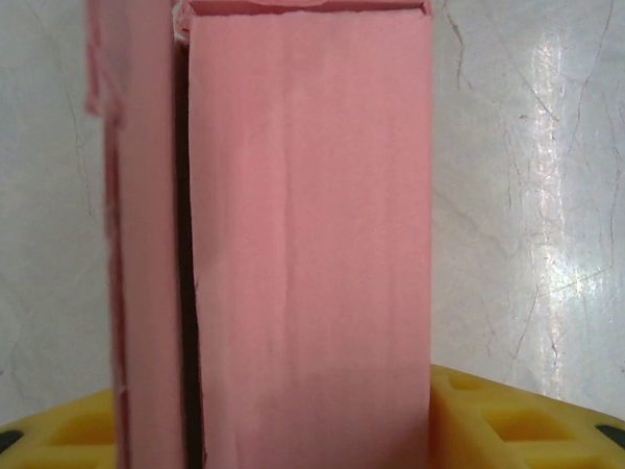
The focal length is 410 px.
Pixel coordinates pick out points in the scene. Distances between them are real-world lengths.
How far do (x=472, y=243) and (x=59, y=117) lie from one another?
182mm

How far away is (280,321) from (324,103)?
0.035 metres

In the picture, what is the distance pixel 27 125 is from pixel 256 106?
0.159m

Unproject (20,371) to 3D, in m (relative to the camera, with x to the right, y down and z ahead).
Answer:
(-0.130, 0.061, 0.177)

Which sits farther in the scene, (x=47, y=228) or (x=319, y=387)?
(x=47, y=228)

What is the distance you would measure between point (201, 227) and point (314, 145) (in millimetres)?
22

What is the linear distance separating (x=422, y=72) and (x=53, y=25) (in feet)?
0.575

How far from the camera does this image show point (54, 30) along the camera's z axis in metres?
0.169

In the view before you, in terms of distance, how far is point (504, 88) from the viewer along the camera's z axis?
0.548ft

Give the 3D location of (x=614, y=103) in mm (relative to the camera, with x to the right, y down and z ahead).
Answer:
(122, -53, 167)

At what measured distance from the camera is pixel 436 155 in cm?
16.9

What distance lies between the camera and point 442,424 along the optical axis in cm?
7.4

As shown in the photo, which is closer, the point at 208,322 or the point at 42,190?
the point at 208,322

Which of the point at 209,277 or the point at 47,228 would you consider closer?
the point at 209,277

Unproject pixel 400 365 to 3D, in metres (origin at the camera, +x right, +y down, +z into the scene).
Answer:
(0.015, 0.022, 0.069)

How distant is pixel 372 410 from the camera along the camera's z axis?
69mm

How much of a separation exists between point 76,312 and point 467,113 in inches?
7.35

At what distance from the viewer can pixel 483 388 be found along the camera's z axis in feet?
0.254

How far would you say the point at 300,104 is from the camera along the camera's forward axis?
0.064 meters

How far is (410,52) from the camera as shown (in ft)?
0.212

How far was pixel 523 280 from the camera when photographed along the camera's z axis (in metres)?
0.172
